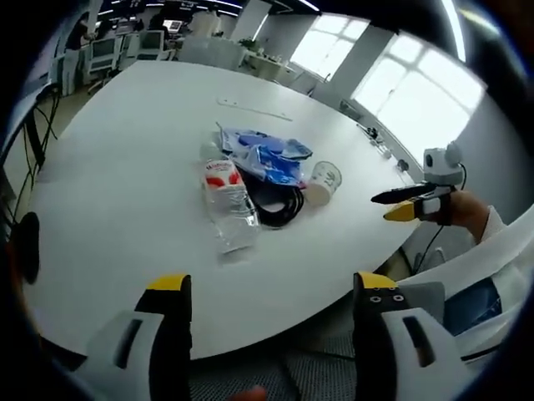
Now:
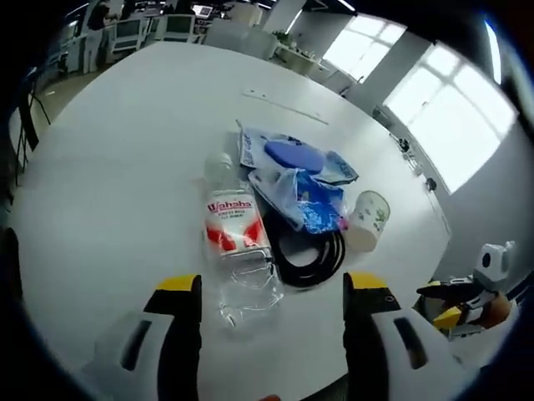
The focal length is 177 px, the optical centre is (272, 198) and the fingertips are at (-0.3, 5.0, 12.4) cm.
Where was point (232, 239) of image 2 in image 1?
[224, 182]
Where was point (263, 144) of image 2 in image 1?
[237, 137]
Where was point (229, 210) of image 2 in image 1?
[220, 167]
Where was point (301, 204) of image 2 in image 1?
[265, 168]
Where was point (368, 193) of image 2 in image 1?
[321, 163]
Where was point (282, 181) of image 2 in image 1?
[250, 155]
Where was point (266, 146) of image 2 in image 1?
[239, 138]
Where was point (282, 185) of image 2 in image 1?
[250, 157]
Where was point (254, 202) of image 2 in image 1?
[234, 165]
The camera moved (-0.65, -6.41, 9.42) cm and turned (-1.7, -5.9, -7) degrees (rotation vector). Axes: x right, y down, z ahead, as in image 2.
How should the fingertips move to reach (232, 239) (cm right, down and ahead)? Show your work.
Same point in image 1: (224, 182)
Lens distortion: small
Without the rotation = (224, 182) rotated by (1.7, 5.9, 7) degrees = (245, 173)
Disparity in y = 173 - 239 = -66 px
Pixels from centre = 173 - 198 = -25 px
Depth = (focal length × move down - pixels from centre × move ahead) / disparity = (177 × (-6.41) - (-25) × 9.42) / (-66) = (-1134.57 - (-235.5)) / (-66) = -899.07 / (-66) = 13.6 cm
Right of the camera ≈ -3.2 cm
Down from the camera ≈ 3.2 cm
Offset = (right, down, depth) - fingertips = (-3.2, 3.2, 13.6) - (-0.3, 5.0, 12.4) = (-2.9, -1.8, 1.2) cm
Between the fingers? maybe
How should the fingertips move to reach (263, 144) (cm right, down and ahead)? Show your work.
Same point in image 1: (237, 137)
Lens distortion: too large to triangulate
Depth by eye ≈ 27.5 cm
Right of the camera ≈ -1.5 cm
Down from the camera ≈ -8.8 cm
Offset = (right, down, depth) - fingertips = (-1.5, -8.8, 27.5) - (-0.3, 5.0, 12.4) = (-1.2, -13.8, 15.1) cm
Between the fingers? no
